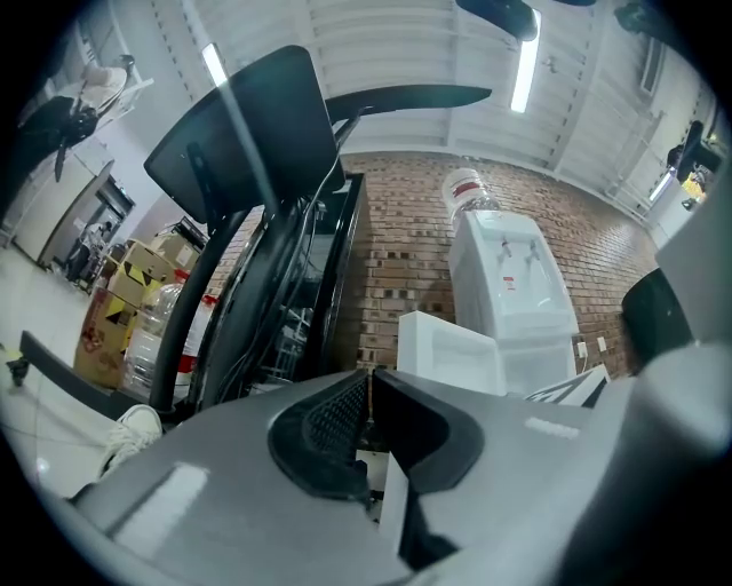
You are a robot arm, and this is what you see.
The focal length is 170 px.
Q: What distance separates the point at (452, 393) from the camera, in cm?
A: 7.0 centimeters
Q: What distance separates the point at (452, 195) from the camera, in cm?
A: 72.7 centimeters
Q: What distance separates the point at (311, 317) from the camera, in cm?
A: 36.3 centimeters
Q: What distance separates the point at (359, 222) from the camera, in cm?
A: 60.5 centimeters
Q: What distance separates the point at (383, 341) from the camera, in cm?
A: 72.9 centimeters
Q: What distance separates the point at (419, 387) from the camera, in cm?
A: 7.9 centimeters
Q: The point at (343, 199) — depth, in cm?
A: 56.5 centimeters
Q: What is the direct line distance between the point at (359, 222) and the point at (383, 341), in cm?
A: 49.6 centimeters
